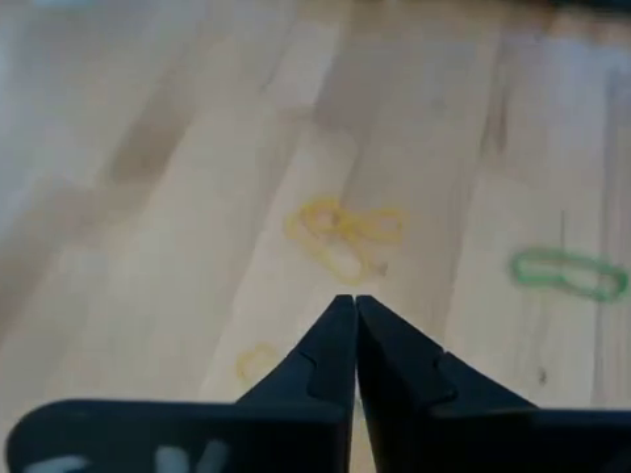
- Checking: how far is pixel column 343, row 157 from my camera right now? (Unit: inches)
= 13.4
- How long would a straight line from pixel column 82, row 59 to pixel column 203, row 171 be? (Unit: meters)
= 0.180
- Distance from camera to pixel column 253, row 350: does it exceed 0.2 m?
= Yes.
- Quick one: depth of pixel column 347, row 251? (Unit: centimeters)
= 30.6
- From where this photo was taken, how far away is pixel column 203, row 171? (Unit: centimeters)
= 33.5
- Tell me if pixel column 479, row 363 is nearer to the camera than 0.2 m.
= No.
